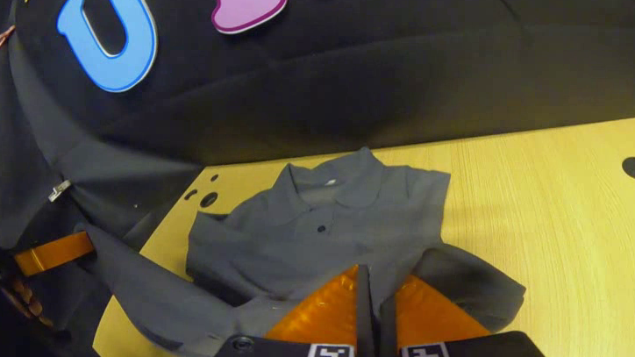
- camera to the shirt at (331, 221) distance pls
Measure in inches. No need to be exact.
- 17 in
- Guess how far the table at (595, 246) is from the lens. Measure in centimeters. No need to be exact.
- 19 cm
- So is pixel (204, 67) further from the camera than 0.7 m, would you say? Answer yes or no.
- no
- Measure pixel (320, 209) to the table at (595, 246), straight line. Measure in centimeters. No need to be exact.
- 41 cm
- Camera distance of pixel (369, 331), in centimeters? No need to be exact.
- 9 cm
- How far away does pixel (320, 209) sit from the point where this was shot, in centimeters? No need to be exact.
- 46 cm
